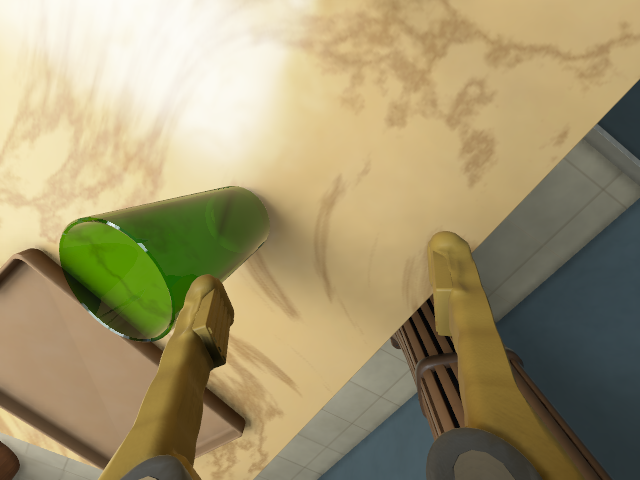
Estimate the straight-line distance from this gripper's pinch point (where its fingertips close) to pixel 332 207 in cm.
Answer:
10.1

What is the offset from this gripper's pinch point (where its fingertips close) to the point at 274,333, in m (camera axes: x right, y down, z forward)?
(-0.050, 0.080, 0.144)

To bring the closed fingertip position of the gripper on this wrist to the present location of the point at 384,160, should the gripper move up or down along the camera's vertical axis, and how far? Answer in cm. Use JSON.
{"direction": "up", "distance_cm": 8.1}

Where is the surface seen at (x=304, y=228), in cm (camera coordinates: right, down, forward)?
(-1.4, -1.0, 23.2)

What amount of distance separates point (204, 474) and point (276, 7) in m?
0.555

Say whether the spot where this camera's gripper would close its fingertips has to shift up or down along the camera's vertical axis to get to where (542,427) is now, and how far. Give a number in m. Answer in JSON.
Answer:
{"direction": "down", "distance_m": 0.016}

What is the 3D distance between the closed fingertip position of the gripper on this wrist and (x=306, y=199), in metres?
0.103

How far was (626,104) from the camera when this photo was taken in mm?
754

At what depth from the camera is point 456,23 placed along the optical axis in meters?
0.173

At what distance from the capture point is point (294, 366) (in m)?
0.295

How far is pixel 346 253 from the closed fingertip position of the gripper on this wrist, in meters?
0.107

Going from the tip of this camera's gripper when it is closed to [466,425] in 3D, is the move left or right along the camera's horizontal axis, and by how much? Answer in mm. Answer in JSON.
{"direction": "right", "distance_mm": 32}

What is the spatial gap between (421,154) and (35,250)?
356 mm

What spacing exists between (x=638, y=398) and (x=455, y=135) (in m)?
1.211

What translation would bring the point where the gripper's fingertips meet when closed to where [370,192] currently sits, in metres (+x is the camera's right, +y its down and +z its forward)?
(0.040, -0.058, 0.083)

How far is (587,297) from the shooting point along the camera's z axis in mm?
1067

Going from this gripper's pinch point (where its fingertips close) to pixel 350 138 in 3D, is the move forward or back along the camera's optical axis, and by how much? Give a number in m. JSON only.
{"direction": "forward", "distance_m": 0.068}

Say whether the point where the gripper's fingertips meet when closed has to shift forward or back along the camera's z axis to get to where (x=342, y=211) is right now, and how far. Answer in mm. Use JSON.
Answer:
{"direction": "forward", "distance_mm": 90}

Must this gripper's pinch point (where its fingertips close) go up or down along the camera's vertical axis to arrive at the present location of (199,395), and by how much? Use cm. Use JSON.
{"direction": "down", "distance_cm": 3.4}

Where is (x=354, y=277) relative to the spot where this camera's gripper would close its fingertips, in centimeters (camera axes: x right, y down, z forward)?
(3.1, 1.6, 11.4)
